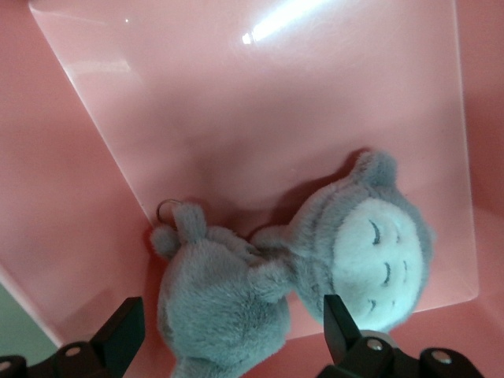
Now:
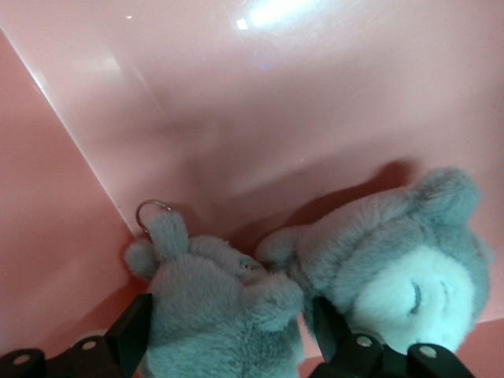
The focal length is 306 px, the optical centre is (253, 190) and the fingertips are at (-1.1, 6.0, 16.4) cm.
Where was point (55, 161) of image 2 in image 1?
[94, 165]
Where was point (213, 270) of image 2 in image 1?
[225, 252]
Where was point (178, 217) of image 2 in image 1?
[199, 209]
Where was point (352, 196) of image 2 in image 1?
[322, 184]
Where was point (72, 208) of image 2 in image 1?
[107, 204]
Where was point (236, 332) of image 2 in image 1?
[241, 300]
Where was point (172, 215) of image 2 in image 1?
[195, 207]
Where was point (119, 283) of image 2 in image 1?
[143, 260]
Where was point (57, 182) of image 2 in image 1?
[96, 182]
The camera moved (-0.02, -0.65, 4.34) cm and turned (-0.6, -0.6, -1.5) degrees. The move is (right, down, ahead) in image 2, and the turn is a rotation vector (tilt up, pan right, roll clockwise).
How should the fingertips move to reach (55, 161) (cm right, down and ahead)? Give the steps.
Same point in image 1: (94, 165)
Lens distortion: small
Corrected for the turn = (94, 165) rotated by (0.6, 0.6, 1.5) degrees = (99, 158)
Shift in x = 99 - 55 = 44 px
Pixels from centre = 99 - 253 = -154 px
Depth = (focal length * move right - pixels from centre * move ahead) / shift = (306 * (-0.02) - (-154) * 4.34) / 44 = (-6.12 - (-668.36)) / 44 = 662.24 / 44 = 15.1 cm
Right of the camera ≈ -10.0 cm
Down from the camera ≈ -1.4 cm
Offset = (right, down, depth) - fingertips = (-10.0, -1.4, 15.1) - (-1.1, 6.0, 16.4) = (-8.9, -7.4, -1.3) cm
Is that point where the fingertips would close? no
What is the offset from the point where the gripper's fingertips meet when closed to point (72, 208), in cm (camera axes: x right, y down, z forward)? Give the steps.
Same point in image 1: (107, 204)
Lens distortion: small
Corrected for the turn = (107, 204) rotated by (0.6, 0.6, 1.5) degrees = (111, 197)
Shift in x = 111 - 72 = 39 px
Pixels from centre = 111 - 253 = -142 px
Depth = (focal length * move right - pixels from centre * move ahead) / shift = (306 * (-0.02) - (-142) * 4.34) / 39 = (-6.12 - (-616.28)) / 39 = 610.16 / 39 = 15.6 cm
Right of the camera ≈ -9.4 cm
Down from the camera ≈ 0.9 cm
Offset = (right, down, depth) - fingertips = (-9.4, 0.9, 15.6) - (-1.1, 6.0, 16.4) = (-8.3, -5.1, -0.8) cm
Is that point where the fingertips would close? no
